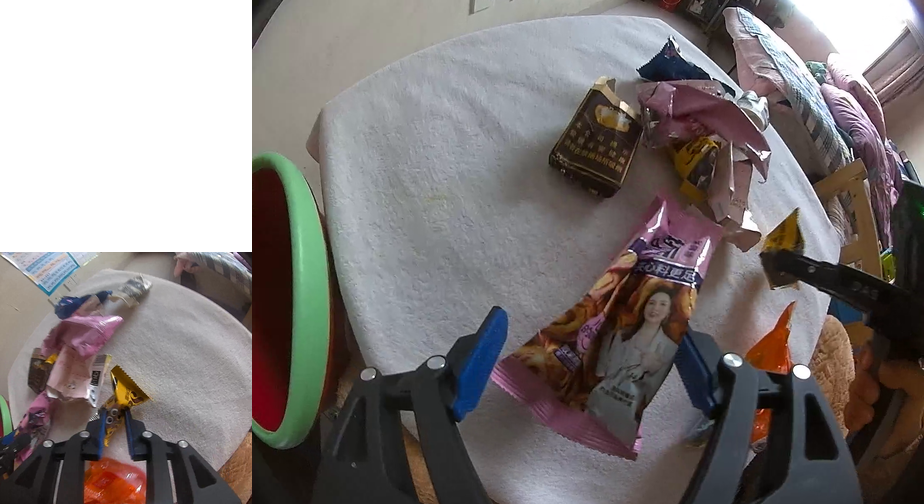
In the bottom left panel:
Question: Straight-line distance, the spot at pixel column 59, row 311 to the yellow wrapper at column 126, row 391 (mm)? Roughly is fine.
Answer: Roughly 203 mm

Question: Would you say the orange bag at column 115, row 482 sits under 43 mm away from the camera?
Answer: No

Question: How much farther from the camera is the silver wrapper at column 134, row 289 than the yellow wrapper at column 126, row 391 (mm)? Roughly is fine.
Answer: Roughly 30 mm

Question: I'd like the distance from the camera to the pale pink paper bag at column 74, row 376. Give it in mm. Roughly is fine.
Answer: Roughly 136 mm

